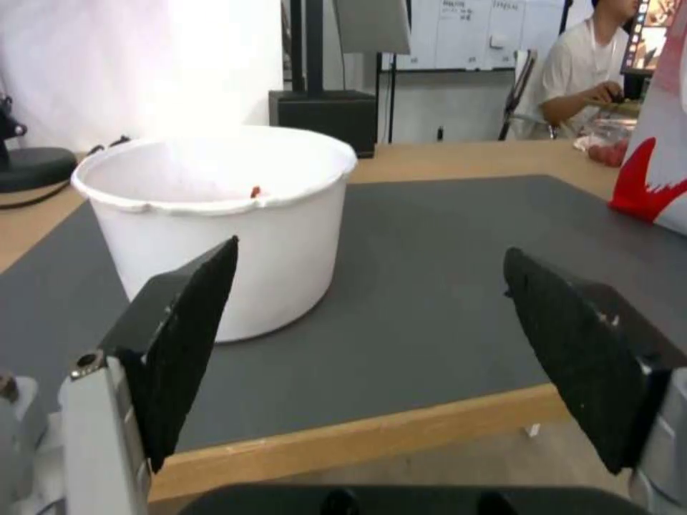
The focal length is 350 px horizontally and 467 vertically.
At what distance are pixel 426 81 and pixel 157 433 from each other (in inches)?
134.05

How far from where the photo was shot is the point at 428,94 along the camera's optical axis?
3.210 m

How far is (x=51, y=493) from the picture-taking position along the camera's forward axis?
6.9 cm

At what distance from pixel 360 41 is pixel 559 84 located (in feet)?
3.796

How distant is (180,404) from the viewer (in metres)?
0.092

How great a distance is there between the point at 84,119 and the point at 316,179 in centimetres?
65.5

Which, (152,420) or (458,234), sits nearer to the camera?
(152,420)

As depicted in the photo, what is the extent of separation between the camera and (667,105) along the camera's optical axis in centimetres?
44.5

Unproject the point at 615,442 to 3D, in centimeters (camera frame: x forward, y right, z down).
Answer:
(8.1, 6.3, 3.3)

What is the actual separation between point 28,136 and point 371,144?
71.8 centimetres

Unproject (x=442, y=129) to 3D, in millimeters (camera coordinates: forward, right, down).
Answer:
(3341, 935, -919)

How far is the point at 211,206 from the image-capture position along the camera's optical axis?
0.228 meters

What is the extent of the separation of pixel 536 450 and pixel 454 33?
8.302 feet

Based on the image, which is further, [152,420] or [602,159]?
[602,159]

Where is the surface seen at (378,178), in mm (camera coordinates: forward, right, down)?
(638, 62, -108)

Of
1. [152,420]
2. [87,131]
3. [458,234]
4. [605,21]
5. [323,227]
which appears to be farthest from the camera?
[605,21]

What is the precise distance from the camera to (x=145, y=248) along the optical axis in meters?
0.248

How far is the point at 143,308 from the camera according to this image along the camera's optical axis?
0.290ft

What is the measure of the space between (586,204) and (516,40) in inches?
121.73

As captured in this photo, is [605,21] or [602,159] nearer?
[602,159]

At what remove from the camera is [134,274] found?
26.8cm

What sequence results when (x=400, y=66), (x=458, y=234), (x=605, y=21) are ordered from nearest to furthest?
(x=458, y=234) → (x=605, y=21) → (x=400, y=66)

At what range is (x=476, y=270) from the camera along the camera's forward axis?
0.376 m
